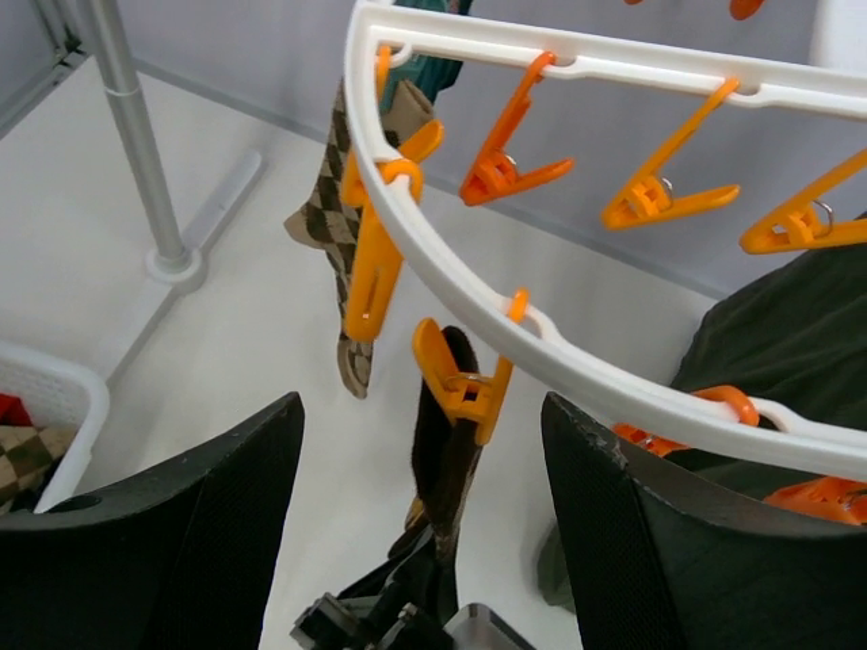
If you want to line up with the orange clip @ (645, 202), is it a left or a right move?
right

